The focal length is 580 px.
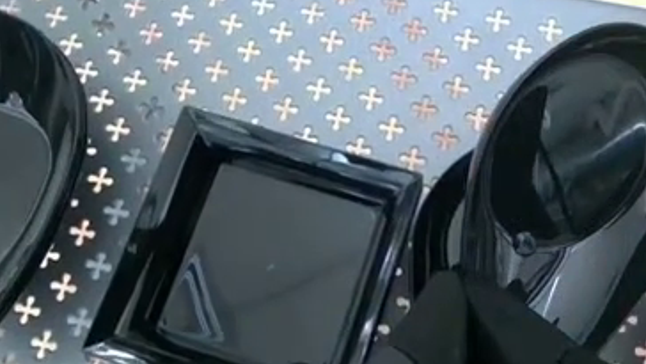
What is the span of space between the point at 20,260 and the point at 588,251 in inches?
5.68

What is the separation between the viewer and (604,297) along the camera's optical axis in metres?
0.112

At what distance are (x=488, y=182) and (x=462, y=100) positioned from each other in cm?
5.2

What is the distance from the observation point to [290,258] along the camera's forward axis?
144 mm

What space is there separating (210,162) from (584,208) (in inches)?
3.66

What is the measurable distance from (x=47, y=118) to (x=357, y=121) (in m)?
0.083

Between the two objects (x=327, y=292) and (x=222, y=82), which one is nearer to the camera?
(x=327, y=292)

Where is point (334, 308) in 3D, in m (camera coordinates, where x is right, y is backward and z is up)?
(0.003, -0.139, -0.030)

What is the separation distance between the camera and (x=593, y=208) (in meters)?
0.115

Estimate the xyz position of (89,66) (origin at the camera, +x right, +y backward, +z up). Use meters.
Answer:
(-0.069, -0.186, 0.034)

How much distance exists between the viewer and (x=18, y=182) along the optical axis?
170 millimetres

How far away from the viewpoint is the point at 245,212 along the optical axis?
0.490 feet

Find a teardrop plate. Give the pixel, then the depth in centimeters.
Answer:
(595, 160), 11.5 centimeters

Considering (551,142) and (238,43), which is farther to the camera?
(238,43)

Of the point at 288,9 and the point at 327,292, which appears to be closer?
the point at 327,292

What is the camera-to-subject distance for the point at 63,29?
18.9 cm

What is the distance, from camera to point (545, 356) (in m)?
0.067

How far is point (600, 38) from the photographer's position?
0.111 m
